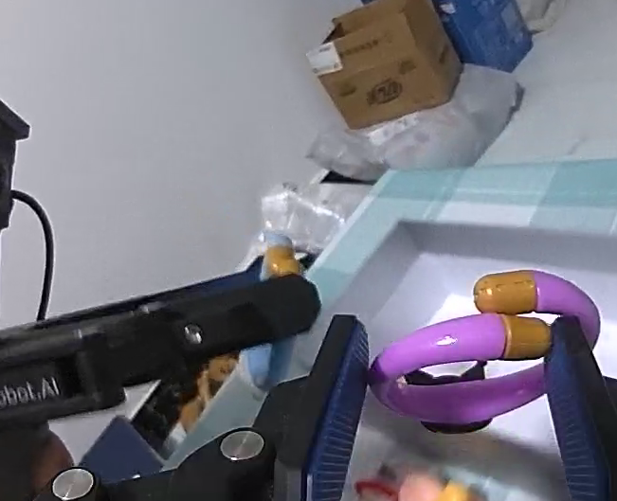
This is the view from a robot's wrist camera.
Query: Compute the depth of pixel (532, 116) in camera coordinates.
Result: 1194 millimetres, roughly.
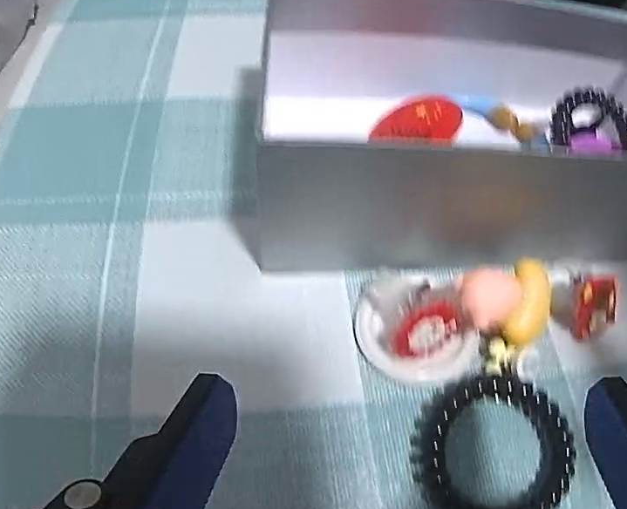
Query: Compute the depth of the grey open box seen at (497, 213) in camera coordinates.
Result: 166 millimetres, roughly.
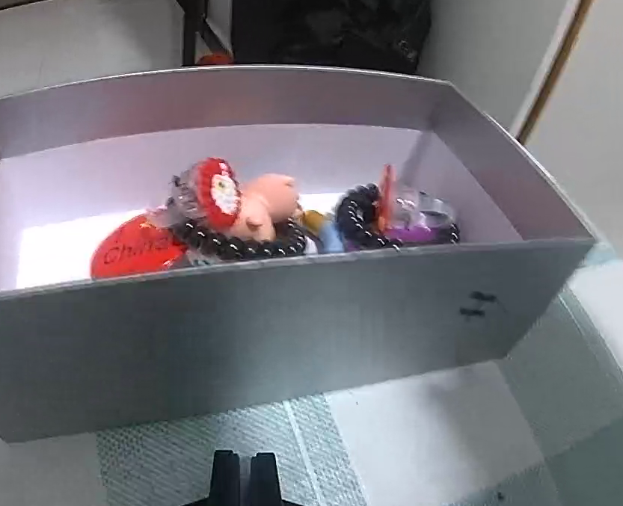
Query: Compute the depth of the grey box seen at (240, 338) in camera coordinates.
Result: 101 millimetres, roughly.
